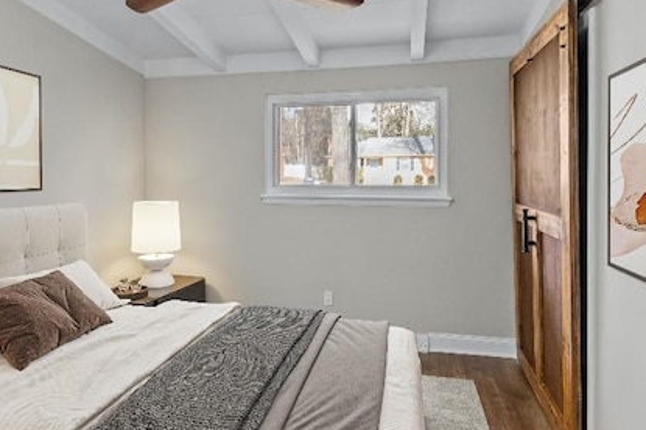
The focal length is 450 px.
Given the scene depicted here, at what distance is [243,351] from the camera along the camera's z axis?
209cm

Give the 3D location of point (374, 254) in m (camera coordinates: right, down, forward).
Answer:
(0.43, 0.32, 3.90)

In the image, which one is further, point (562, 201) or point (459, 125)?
point (459, 125)

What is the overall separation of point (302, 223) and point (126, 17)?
85.3 inches

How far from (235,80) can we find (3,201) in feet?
6.84

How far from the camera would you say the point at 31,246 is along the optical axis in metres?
2.80

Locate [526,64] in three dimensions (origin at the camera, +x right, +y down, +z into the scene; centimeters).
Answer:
(136, -101, 299)

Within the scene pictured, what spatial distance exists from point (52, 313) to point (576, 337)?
254 cm

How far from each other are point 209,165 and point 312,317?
6.89 feet

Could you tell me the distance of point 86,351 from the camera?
2142 mm

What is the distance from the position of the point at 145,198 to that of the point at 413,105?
2.61m

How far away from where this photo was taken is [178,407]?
161 centimetres

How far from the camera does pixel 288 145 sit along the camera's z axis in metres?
4.09

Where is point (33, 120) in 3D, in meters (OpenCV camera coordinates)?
(-1.91, -0.63, 2.88)

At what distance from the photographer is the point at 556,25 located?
2.27 metres

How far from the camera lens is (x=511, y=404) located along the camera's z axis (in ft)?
9.93

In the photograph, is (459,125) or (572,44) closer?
(572,44)

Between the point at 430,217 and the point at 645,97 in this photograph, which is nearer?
the point at 645,97

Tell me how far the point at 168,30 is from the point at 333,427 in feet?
9.46

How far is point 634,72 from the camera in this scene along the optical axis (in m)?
1.68

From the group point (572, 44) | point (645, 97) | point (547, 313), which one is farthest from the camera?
point (547, 313)

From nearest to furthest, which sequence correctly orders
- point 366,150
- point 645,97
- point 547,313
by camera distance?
point 645,97 → point 547,313 → point 366,150

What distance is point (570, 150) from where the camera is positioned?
2158mm
